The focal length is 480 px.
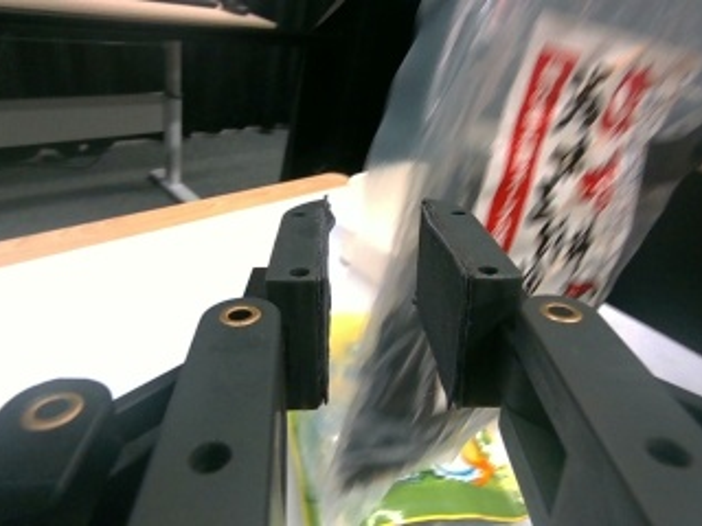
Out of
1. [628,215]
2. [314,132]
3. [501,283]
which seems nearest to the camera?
[501,283]

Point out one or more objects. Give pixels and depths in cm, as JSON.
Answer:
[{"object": "bag", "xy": [560, 132], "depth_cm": 14.5}]

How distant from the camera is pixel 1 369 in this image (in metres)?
0.323

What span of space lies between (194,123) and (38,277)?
7.121 feet

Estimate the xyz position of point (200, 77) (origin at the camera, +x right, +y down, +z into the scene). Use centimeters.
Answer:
(-72.0, -88.7, 226.0)

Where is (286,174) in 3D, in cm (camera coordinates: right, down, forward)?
(-23.0, -31.4, 168.3)

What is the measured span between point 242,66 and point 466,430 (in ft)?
8.114

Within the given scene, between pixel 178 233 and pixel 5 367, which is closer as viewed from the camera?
pixel 5 367

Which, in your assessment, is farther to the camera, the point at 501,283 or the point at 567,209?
the point at 567,209

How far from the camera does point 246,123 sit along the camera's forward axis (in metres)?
2.589

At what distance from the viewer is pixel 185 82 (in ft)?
7.321

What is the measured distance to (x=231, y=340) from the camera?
0.231 ft

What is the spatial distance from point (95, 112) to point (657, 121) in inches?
73.50

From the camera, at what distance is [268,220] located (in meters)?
0.578

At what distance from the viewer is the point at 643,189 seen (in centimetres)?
18.6

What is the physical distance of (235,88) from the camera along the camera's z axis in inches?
94.95

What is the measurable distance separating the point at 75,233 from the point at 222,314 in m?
0.499

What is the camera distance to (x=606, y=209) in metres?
0.177
